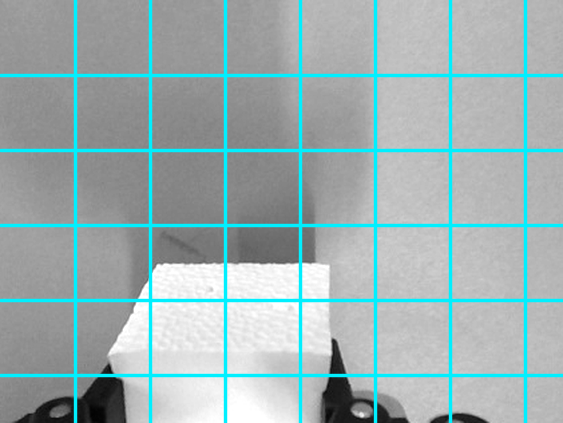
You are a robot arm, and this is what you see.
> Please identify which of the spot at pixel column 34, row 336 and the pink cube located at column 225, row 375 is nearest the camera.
pink cube located at column 225, row 375
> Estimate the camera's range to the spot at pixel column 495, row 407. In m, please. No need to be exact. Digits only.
0.21
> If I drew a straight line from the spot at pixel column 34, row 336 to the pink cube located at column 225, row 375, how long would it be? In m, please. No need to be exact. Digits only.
0.13
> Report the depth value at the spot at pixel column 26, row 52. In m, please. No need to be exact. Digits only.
0.19
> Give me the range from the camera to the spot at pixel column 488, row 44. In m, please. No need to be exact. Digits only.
0.18
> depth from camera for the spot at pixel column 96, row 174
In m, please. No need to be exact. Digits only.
0.20
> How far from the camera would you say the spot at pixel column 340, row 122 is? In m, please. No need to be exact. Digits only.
0.19
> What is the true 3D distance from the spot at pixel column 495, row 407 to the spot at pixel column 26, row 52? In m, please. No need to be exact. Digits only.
0.23
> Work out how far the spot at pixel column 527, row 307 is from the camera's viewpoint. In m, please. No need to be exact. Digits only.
0.20
